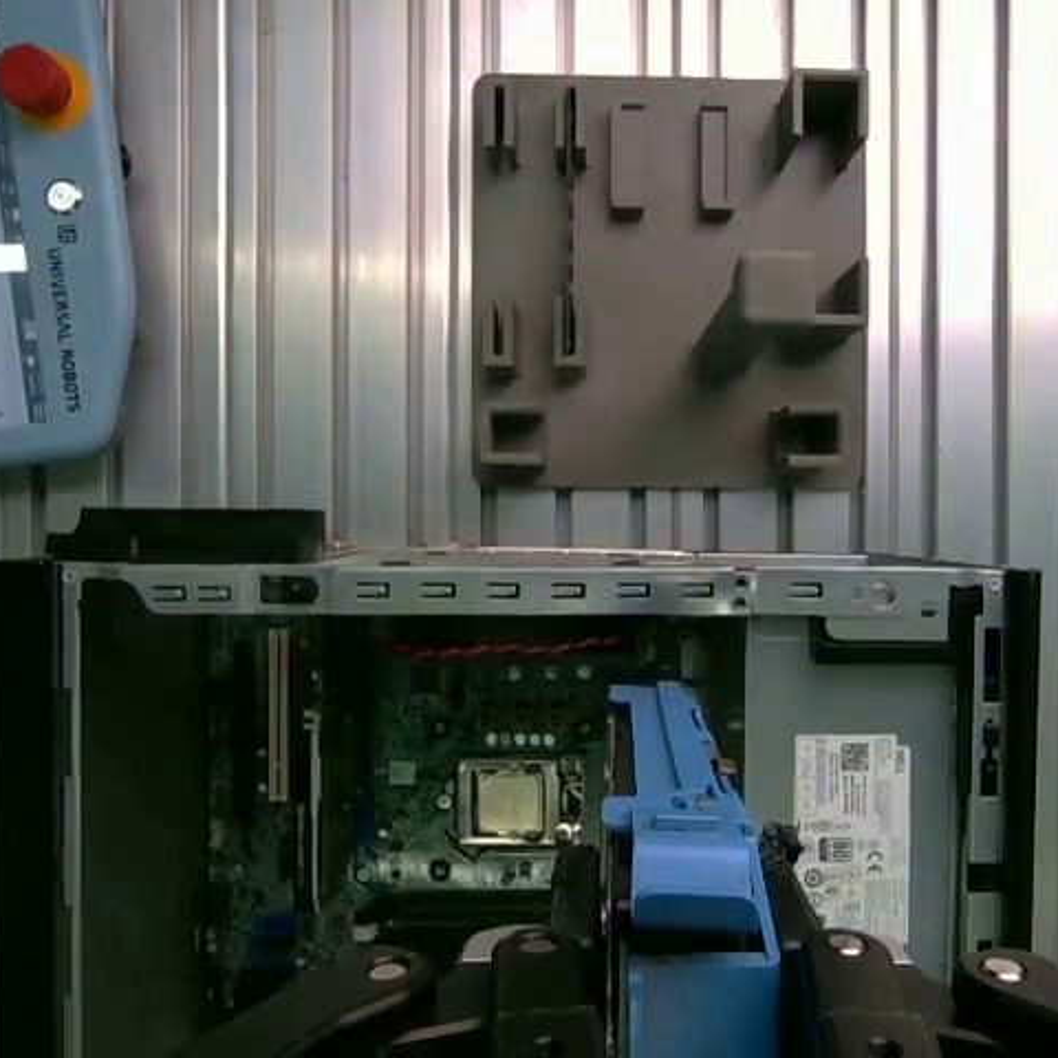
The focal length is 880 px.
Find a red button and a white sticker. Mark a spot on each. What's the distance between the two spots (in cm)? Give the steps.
Red button: at (31, 78), depth: about 39.5 cm
White sticker: at (849, 776), depth: about 31.6 cm
Offset in the image plane: about 46.2 cm
Depth offset = 39.5 - 31.6 = 7.9 cm
Total distance = sqrt(offset in the image plane^2 + depth offset^2) = sqrt(46.2^2 + 7.9^2) = 46.9 cm
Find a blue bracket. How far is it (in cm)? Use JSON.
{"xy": [702, 1001], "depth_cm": 11.8}
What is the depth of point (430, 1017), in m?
0.102
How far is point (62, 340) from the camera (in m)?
0.416
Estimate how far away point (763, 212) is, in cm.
45.8
